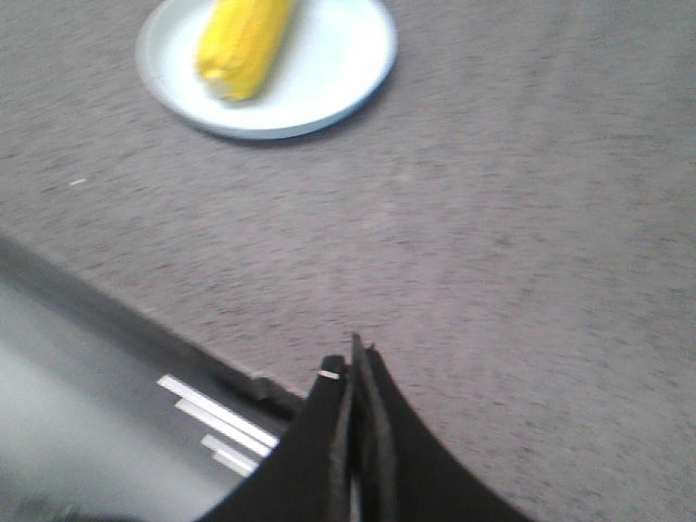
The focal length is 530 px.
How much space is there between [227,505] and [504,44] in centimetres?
45.4

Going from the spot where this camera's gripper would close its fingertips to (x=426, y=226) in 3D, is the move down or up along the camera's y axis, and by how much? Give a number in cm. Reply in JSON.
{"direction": "up", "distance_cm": 4.6}

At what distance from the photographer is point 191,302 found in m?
0.309

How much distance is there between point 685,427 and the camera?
0.928 ft

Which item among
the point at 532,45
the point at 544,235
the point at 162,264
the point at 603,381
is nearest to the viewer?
the point at 603,381

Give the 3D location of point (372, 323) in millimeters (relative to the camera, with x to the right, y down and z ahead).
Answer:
(16, 43, 307)

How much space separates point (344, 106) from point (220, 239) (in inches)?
5.09

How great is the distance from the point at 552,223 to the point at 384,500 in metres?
0.317

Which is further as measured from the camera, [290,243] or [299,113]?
[299,113]

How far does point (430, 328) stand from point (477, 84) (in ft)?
0.702

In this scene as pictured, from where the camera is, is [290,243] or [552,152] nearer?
[290,243]

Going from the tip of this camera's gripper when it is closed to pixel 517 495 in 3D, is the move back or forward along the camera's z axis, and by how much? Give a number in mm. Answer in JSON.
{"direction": "forward", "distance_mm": 145}

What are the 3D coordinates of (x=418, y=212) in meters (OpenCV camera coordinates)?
(0.048, -0.023, 0.350)

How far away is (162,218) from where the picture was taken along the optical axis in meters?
0.339

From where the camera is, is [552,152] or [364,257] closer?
[364,257]

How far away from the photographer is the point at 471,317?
31.1 cm

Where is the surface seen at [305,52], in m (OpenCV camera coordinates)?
(-0.031, -0.155, 0.425)

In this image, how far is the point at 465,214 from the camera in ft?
1.152

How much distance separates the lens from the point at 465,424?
279 mm

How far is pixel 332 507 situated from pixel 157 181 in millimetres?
324

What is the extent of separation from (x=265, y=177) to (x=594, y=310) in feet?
0.725

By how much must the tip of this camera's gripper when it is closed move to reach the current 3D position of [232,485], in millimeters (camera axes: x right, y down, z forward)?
(-60, 88, 156)

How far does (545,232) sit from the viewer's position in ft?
1.135

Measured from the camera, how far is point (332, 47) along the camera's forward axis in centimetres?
43.0

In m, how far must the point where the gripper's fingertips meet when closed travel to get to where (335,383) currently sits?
0.021

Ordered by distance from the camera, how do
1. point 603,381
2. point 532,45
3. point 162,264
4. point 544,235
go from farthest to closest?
1. point 532,45
2. point 544,235
3. point 162,264
4. point 603,381

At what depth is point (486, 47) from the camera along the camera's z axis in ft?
1.451
